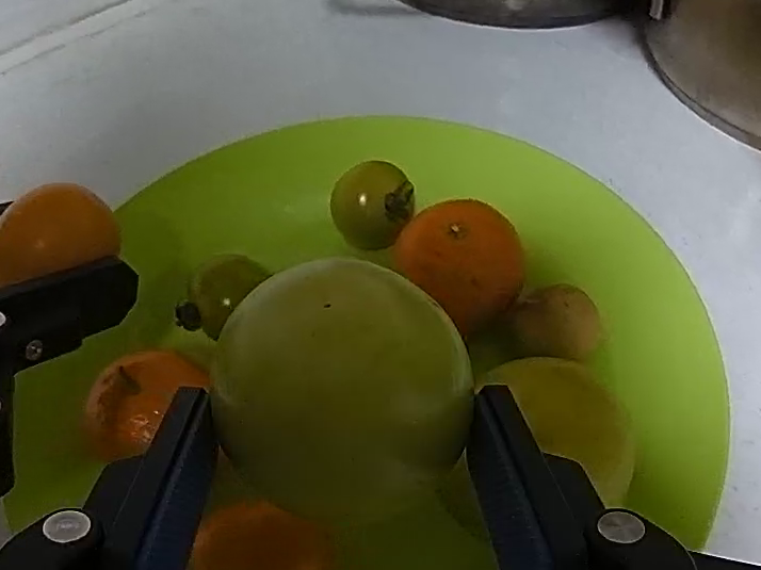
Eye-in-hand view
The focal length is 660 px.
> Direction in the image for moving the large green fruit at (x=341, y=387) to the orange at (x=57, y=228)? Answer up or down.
up
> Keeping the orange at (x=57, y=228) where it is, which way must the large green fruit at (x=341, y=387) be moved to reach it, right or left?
left
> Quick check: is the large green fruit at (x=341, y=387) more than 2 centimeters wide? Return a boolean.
true
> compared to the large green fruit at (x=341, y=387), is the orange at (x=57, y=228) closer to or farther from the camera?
farther
